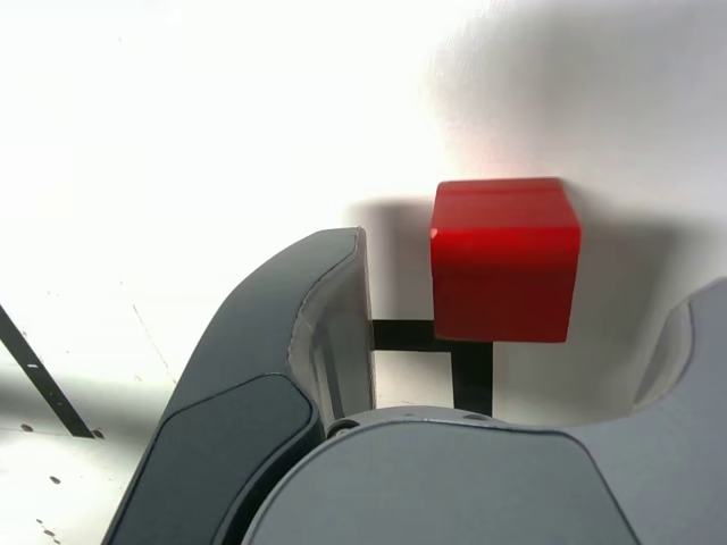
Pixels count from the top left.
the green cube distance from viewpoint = No green cube visible
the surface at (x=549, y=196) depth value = 5.3 inches
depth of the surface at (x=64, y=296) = 9.2 inches
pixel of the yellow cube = Not found
